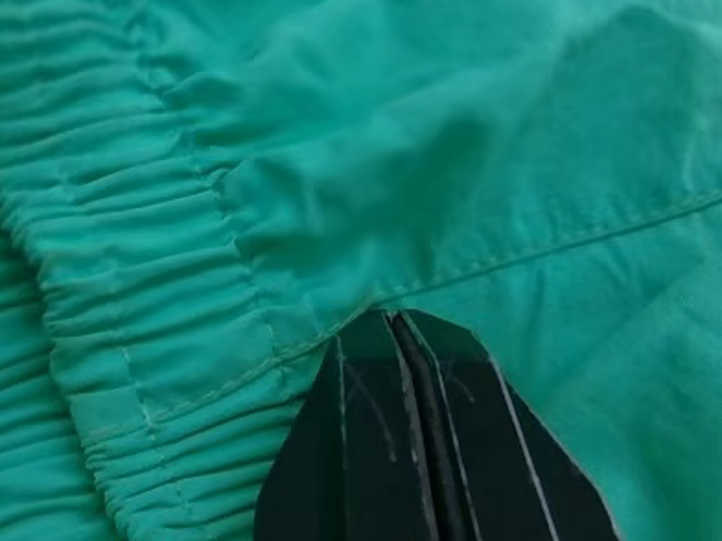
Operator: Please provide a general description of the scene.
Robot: The photo shows a close view of a green fabric garment with a gathered, elasticated band on the left and a stitched seam running across it. The dark jaws of a gripper extend from the bottom edge and are positioned near the seam. Soft shadows fall across the cloth.
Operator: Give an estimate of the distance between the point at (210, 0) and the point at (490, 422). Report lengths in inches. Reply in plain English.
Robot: Somewhere around 2.9 inches.
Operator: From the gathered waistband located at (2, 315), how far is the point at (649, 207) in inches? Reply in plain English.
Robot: Close to 3.6 inches.
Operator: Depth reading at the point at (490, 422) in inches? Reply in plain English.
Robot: It's roughly 2.8 inches from the lens.
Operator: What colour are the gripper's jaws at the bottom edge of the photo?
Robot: The gripper's jaws are black.
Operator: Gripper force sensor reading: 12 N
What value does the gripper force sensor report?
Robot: The gripper force sensor reports 12 N.
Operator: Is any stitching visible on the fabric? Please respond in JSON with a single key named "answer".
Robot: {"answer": "yes"}
